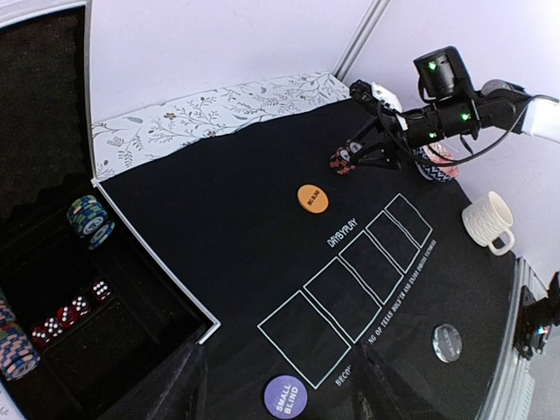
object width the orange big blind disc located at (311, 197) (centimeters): 4.9
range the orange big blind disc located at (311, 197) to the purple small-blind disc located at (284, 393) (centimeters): 27.1
